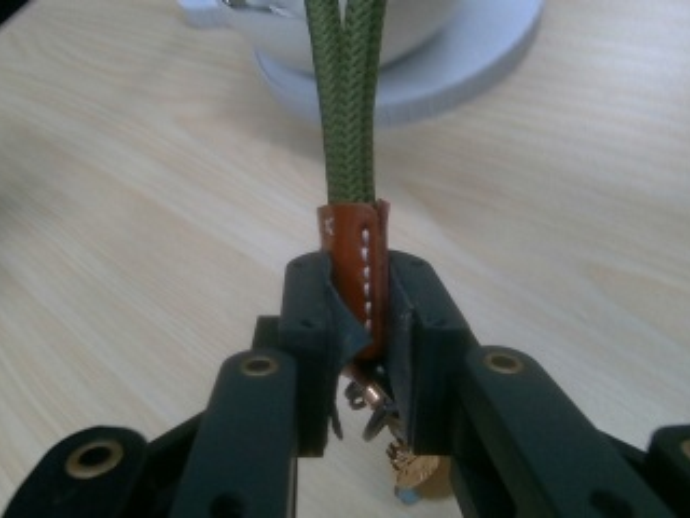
The strap seen at <352, 268> lies at roughly 9.1 cm from the camera.
In camera coordinates, the point at <507, 76> has a depth of 24.4 cm.
The point at <7, 63> sits 38.4 cm from the camera.
